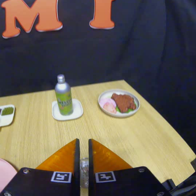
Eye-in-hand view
Q: Not the pixel distance, the real one: how far is the green bottle located at (63, 95) from the wooden table located at (139, 138)?
A: 353 millimetres
Q: Tell me how far into the scene the white square coaster located at (76, 111) sits, measured from the camera.
A: 542 millimetres
Q: Guess how far the wooden table located at (139, 138) is from the lens.
A: 423 millimetres
Q: Quick sanity check: the green bottle located at (63, 95) more than 1000 millimetres out from the camera? (yes/no)
A: No
Q: Camera distance of the divided snack dish located at (1, 115)?
A: 446 millimetres
Q: I want the depth gap: how far behind pixel (127, 143) is pixel (60, 18)?
A: 80 millimetres
Q: If I'm looking through this camera, how far away is pixel (116, 132)?
A: 453 millimetres
Q: So how far away from us is pixel (161, 128) in this picture?
A: 465 millimetres
